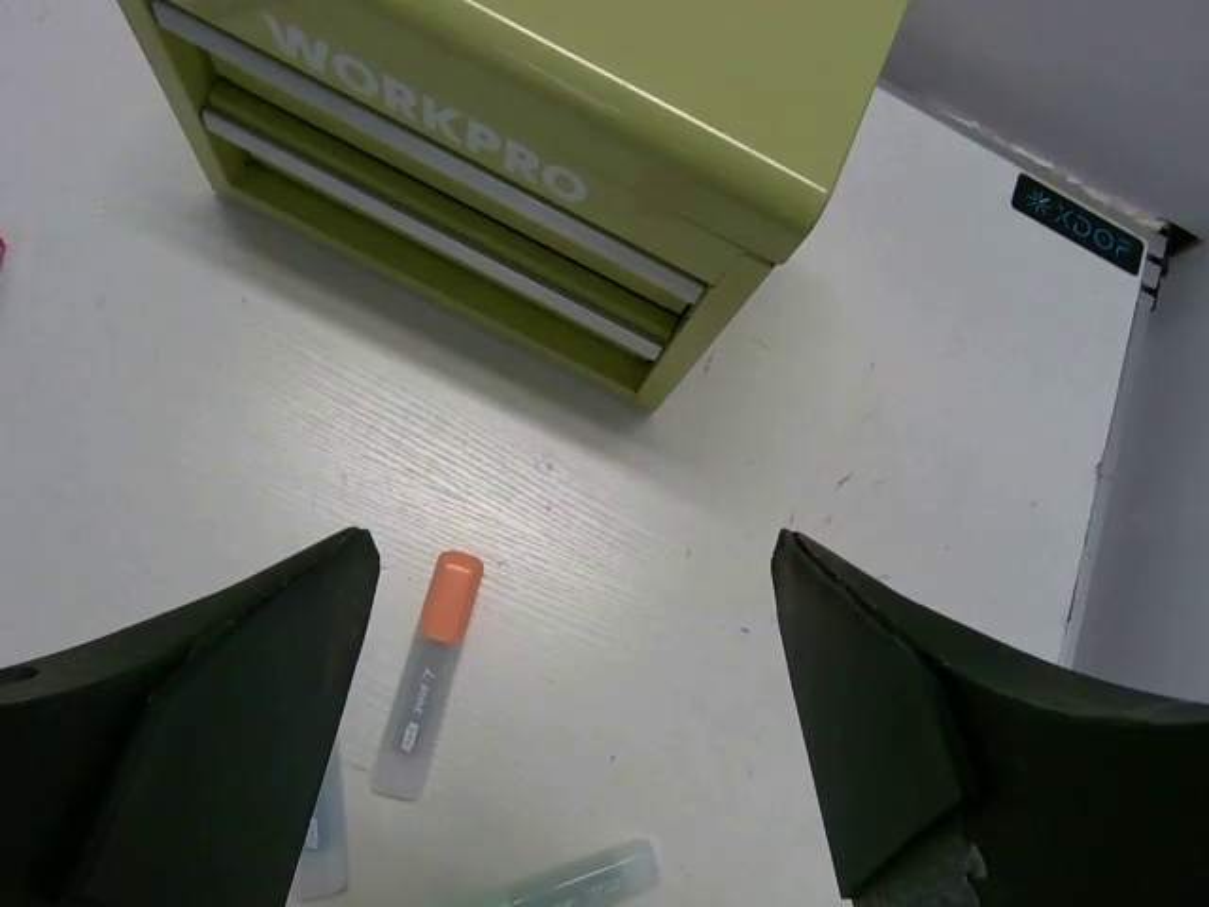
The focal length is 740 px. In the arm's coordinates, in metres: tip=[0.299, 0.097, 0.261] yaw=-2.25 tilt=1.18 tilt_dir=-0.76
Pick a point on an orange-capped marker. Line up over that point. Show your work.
Orange-capped marker: at (429, 669)
Where the gripper would land: (501, 630)
Offset right in the picture ≈ -0.036 m
Offset up in the picture ≈ -0.020 m
Picture right, in the arm's axes = (cos(yaw), sin(yaw)) = (cos(-2.25), sin(-2.25)) = (-0.628, -0.778)
Picture up, in the arm's axes = (-sin(yaw), cos(yaw)) = (0.778, -0.628)
Move = offset right * picture right + offset up * picture up = -0.036 * (-0.628, -0.778) + (-0.020) * (0.778, -0.628) = (0.007, 0.041) m
Target = tip + move = (0.299, 0.097) + (0.007, 0.041) = (0.306, 0.138) m
Distance to move = sqrt(0.007^2 + 0.041^2) = 0.042 m
Lined up before moving (within 0.02 m)? 0.042 >= 0.02, so no
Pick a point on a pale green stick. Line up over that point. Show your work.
Pale green stick: at (575, 879)
Where the gripper would land: (501, 630)
Offset right in the picture ≈ 0.041 m
Offset up in the picture ≈ -0.119 m
Picture right, in the arm's axes = (cos(yaw), sin(yaw)) = (cos(-2.25), sin(-2.25)) = (-0.628, -0.778)
Picture up, in the arm's axes = (-sin(yaw), cos(yaw)) = (0.778, -0.628)
Move = offset right * picture right + offset up * picture up = 0.041 * (-0.628, -0.778) + (-0.119) * (0.778, -0.628) = (-0.118, 0.043) m
Target = tip + move = (0.299, 0.097) + (-0.118, 0.043) = (0.181, 0.140) m
Distance to move = sqrt((-0.118)^2 + 0.043^2) = 0.126 m
Lined up before moving (within 0.02 m)? 0.126 >= 0.02, so no
